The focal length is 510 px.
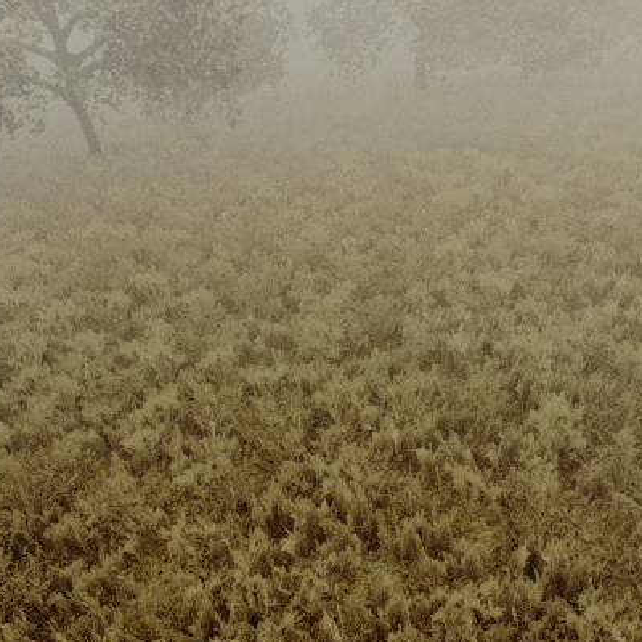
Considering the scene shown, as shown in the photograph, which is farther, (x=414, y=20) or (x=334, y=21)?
(x=334, y=21)

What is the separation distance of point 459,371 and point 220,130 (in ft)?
58.5

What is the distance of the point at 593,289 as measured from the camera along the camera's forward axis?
269 inches

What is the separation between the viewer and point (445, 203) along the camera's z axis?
980cm

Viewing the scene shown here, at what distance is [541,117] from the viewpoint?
52.1 ft

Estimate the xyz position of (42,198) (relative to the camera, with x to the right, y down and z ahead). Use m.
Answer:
(-7.85, -3.42, 14.21)

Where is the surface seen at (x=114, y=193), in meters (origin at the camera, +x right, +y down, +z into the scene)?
(-5.26, -3.20, 12.96)

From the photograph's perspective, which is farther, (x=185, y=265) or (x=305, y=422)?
(x=185, y=265)

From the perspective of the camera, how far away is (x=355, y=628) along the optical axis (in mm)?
3314

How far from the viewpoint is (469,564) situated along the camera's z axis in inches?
143

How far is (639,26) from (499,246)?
22.6 m

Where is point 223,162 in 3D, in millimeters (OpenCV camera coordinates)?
(-2785, -4419, 14693)

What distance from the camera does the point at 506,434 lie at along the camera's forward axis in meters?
4.48

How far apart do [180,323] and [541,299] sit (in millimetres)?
4521

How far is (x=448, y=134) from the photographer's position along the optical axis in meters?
15.8

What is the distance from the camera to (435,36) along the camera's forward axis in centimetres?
2029

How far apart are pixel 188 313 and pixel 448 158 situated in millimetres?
8237

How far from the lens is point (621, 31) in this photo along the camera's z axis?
962 inches

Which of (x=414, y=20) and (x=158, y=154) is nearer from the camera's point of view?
(x=158, y=154)

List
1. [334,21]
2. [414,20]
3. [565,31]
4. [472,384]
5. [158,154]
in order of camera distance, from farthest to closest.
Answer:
[334,21] > [414,20] > [565,31] > [158,154] > [472,384]

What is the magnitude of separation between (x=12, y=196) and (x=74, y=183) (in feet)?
5.72

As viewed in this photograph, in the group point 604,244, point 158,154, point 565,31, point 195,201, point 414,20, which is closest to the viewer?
point 604,244
